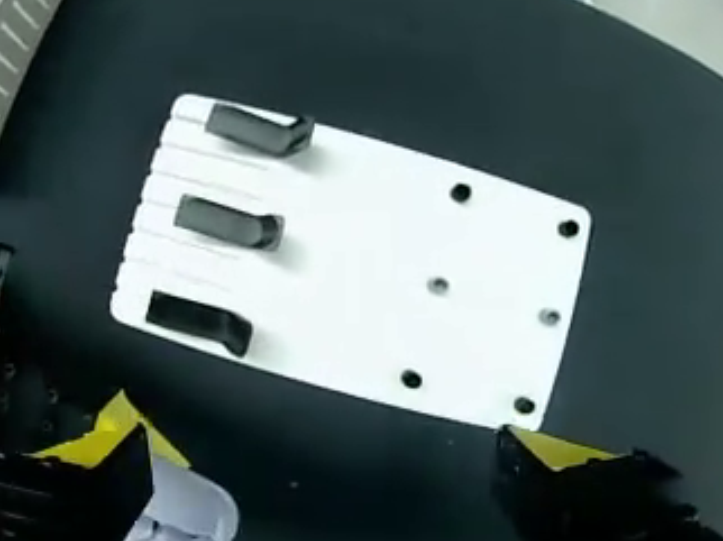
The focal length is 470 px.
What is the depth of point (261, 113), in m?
0.303
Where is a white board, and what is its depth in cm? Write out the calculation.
Pixel: (391, 279)
Opposite edges: (320, 385), (389, 145)
Span in the image = sqrt((389 - 320)**2 + (385 - 145)**2) = 250 px
Physical span ~ 15.9 cm
Depth = focal length * physical span / span in the image = 470 * 15.9 / 250 = 29.9 cm
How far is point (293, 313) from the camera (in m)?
0.292
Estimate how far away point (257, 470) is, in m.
0.293
